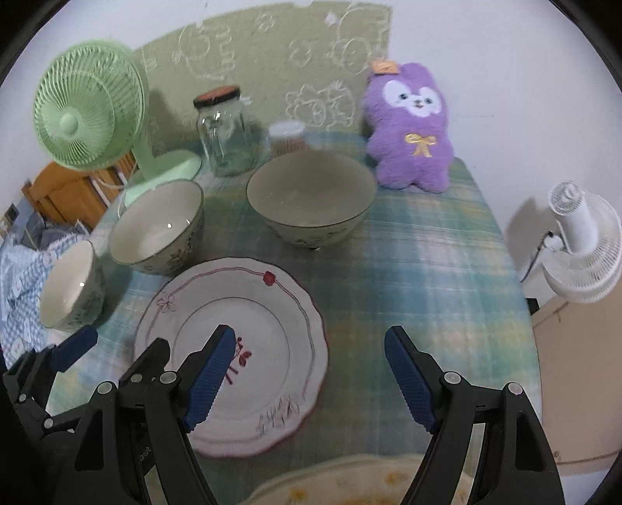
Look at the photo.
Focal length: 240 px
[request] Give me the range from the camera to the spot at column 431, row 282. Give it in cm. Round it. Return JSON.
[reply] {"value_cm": 23}
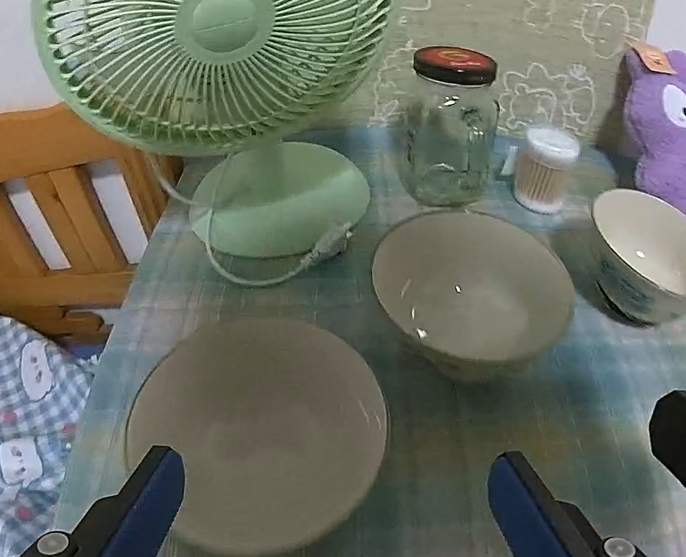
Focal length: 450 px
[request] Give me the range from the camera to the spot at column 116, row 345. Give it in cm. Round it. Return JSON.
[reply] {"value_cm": 32}
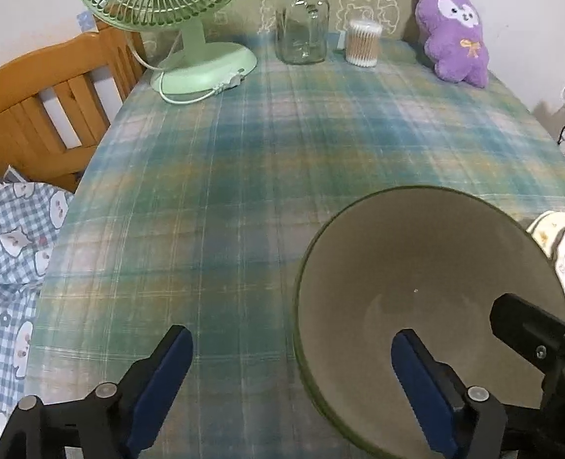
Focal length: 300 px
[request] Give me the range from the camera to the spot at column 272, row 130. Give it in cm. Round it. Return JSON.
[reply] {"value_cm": 33}
